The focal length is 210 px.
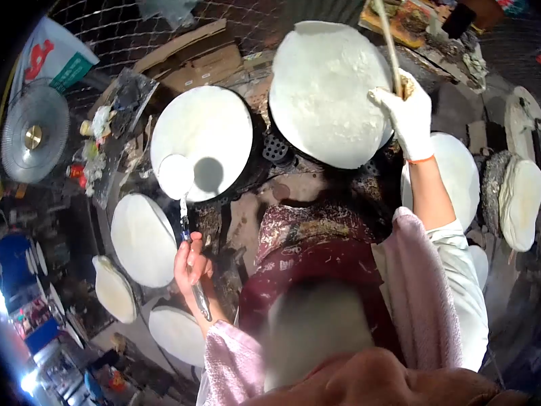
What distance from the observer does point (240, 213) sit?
1.43m

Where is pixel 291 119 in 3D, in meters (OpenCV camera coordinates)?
(0.053, -0.232, 0.546)

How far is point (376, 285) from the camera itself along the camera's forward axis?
219mm

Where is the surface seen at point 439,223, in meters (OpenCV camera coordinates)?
(0.297, 0.032, 0.277)

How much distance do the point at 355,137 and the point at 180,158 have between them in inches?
14.39

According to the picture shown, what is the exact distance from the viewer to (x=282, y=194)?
1.39 metres

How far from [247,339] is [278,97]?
0.56m

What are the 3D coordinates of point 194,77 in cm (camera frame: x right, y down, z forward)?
(-60.1, -96.2, 130.5)

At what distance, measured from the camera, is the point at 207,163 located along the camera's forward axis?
0.61 m

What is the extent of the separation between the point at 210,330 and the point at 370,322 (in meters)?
0.19

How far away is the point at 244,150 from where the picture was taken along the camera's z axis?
0.61m

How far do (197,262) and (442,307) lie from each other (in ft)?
1.18

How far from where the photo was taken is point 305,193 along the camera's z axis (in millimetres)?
1371

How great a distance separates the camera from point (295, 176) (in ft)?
4.49

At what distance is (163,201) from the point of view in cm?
63.5

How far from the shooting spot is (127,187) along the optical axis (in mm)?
1133

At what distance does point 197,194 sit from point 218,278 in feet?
2.04

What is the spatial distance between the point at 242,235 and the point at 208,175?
0.89 m
